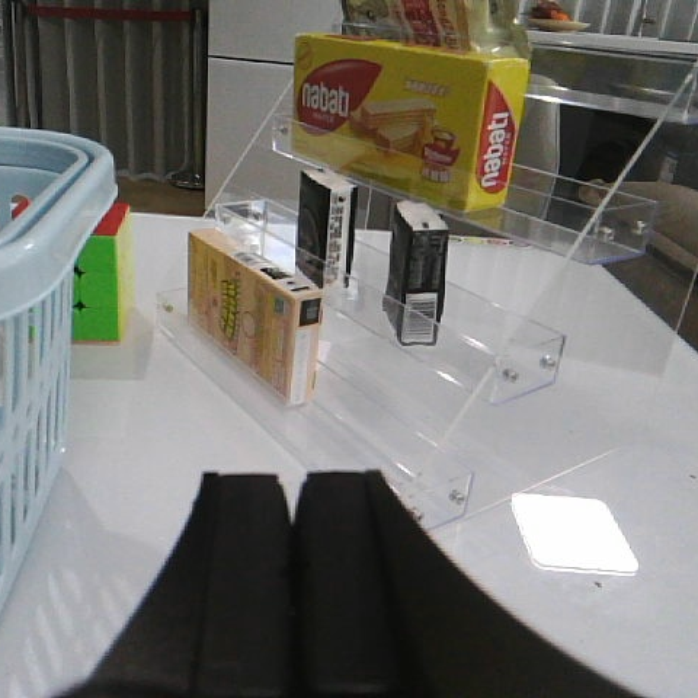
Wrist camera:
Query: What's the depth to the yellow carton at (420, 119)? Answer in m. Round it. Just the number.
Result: 0.46
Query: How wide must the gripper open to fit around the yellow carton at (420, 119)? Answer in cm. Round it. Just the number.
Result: 9
